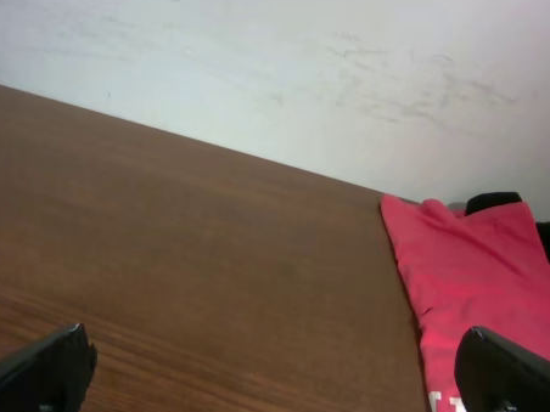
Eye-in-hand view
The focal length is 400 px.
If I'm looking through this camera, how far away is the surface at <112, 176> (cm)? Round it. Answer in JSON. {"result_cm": 47}
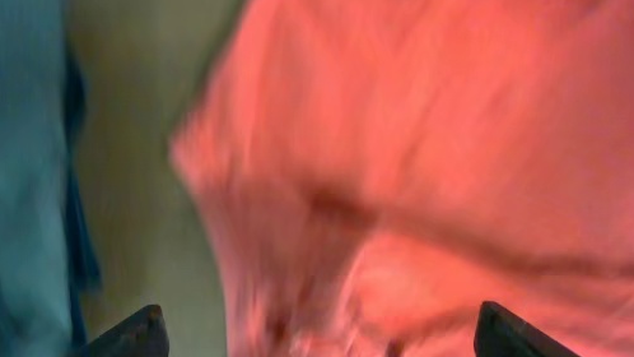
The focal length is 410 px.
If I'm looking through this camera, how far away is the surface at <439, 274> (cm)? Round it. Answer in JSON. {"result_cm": 27}
